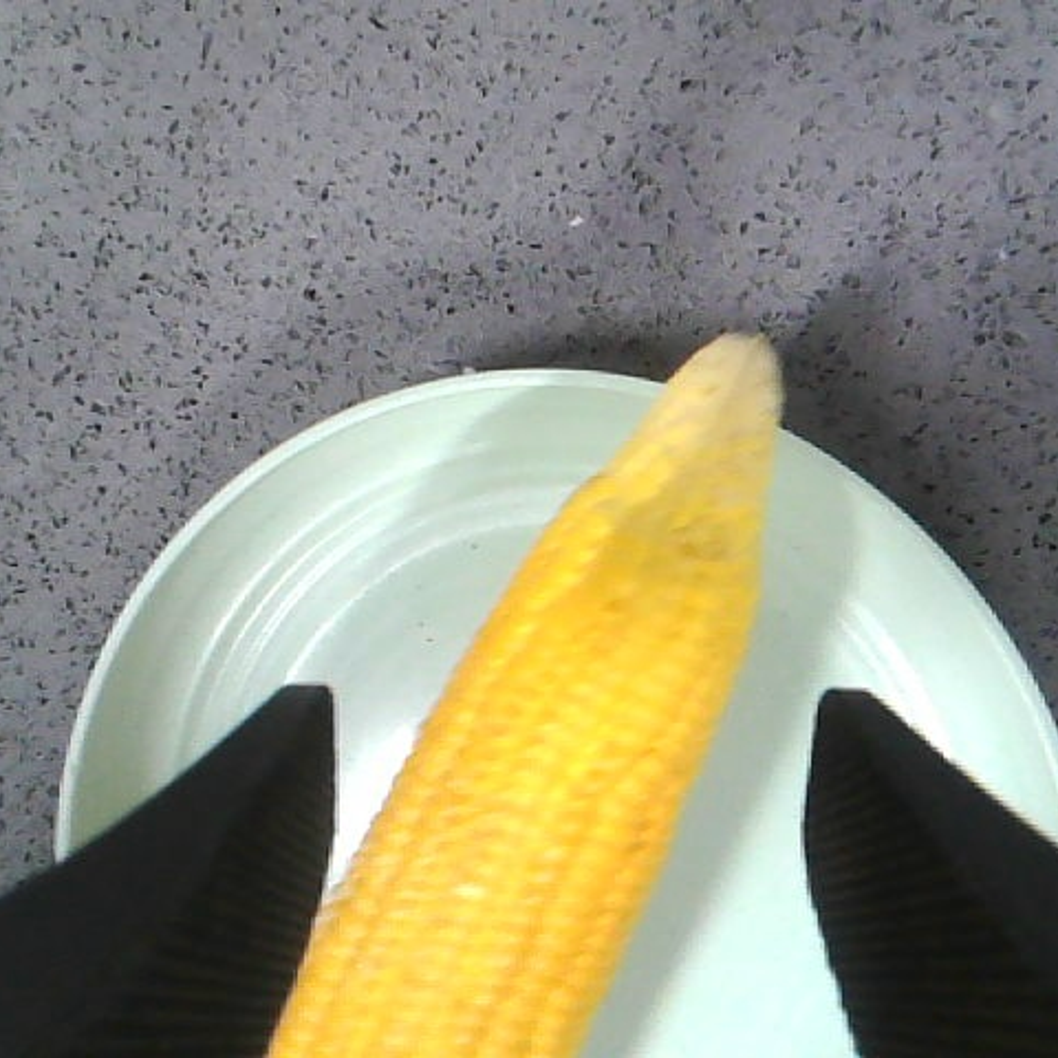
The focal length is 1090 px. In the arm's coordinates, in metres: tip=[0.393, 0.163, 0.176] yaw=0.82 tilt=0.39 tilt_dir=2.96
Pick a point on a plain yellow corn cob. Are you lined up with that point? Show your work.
Plain yellow corn cob: pixel (470, 937)
Going straight down, the gripper lands at: (626, 702)
Error right in the picture ≈ -0.020 m
Error up in the picture ≈ -0.033 m
Picture right, in the arm's axes = (cos(yaw), sin(yaw)) = (cos(0.82), sin(0.82)) = (0.682, 0.731)
Picture up, in the arm's axes = (-sin(yaw), cos(yaw)) = (-0.731, 0.682)
Move = error right × picture right + error up × picture up = -0.020 × (0.682, 0.731) + (-0.033) × (-0.731, 0.682) = (0.010, -0.037) m
New position = tip + move = (0.393, 0.163) + (0.010, -0.037) = (0.403, 0.126) m
Distance to move = √(0.010² + (-0.037)²) = 0.038 m
Lined up (within 0.02 m)? 0.038 ≥ 0.02, so no
